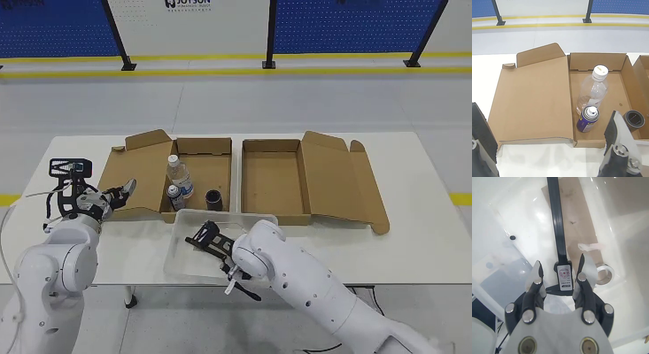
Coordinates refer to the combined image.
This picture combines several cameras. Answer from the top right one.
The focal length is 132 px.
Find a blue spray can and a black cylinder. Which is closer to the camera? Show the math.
Blue spray can: at (588, 118), depth ≈ 31.5 cm
Black cylinder: at (634, 118), depth ≈ 35.0 cm
Compare the depths: 31.5 < 35.0
Answer: blue spray can
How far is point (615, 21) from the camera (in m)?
2.108
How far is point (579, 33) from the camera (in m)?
2.004
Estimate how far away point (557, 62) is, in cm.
46.8
